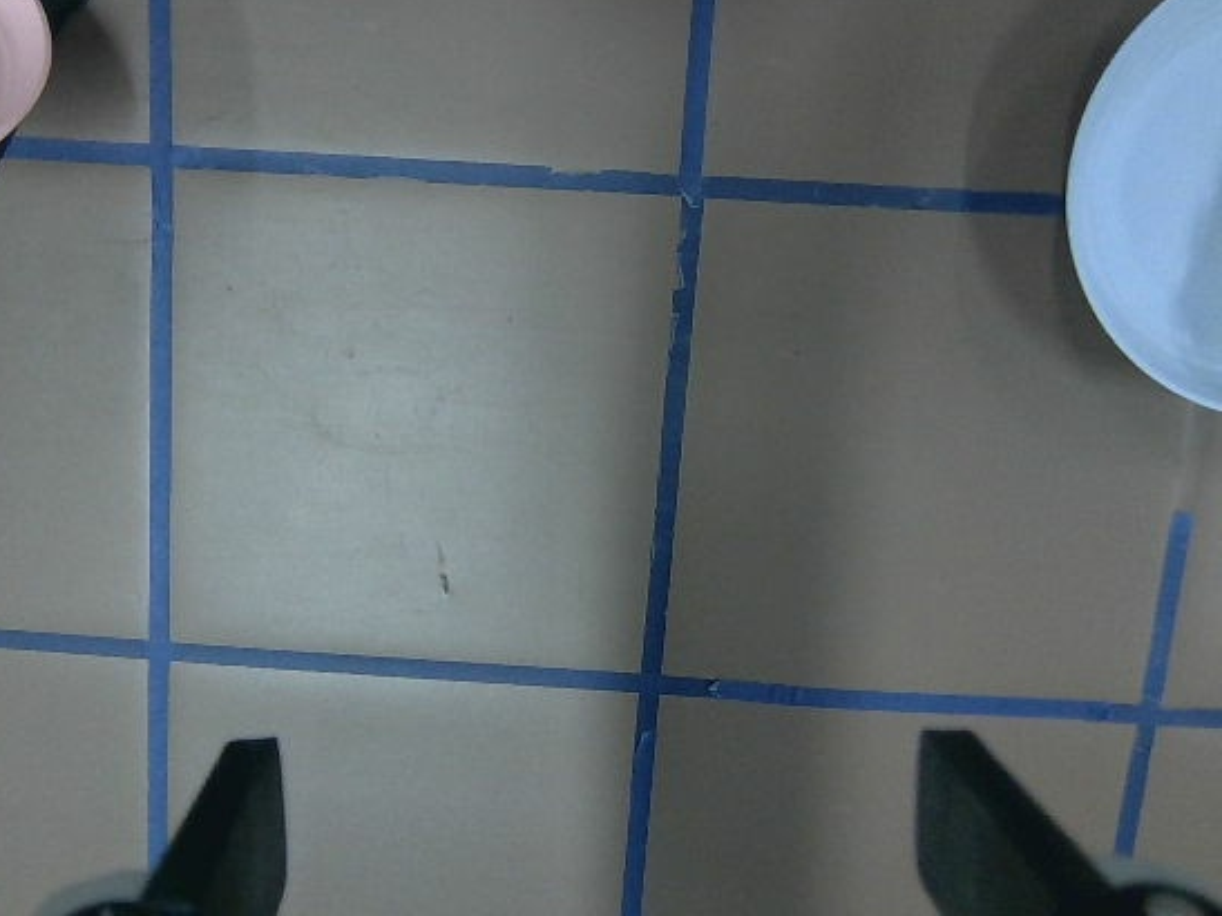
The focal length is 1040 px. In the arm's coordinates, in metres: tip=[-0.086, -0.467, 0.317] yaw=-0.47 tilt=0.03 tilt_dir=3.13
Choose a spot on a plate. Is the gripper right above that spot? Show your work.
Plate: at (1144, 168)
Where the gripper would land: (562, 418)
Offset right in the picture ≈ 0.260 m
Offset up in the picture ≈ 0.107 m
Picture right, in the arm's axes = (cos(yaw), sin(yaw)) = (cos(-0.47), sin(-0.47)) = (0.892, -0.453)
Picture up, in the arm's axes = (-sin(yaw), cos(yaw)) = (0.453, 0.892)
Move = offset right · picture right + offset up · picture up = 0.260 · (0.892, -0.453) + 0.107 · (0.453, 0.892) = (0.280, -0.022) m
Target = tip + move = (-0.086, -0.467) + (0.280, -0.022) = (0.194, -0.489) m
Length of the move = √(0.280² + (-0.022)²) = 0.281 m
Lined up (within 0.02 m)? 0.281 ≥ 0.02, so no
